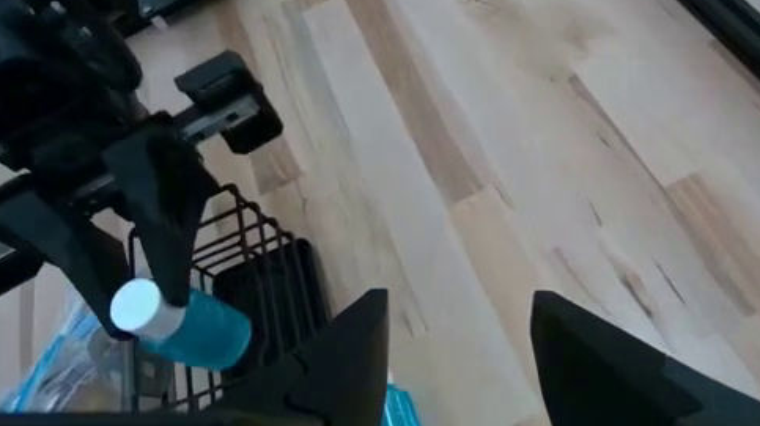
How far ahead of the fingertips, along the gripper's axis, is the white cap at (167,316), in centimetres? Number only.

9

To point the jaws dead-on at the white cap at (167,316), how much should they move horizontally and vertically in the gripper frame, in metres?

left 0.11, then down 0.06

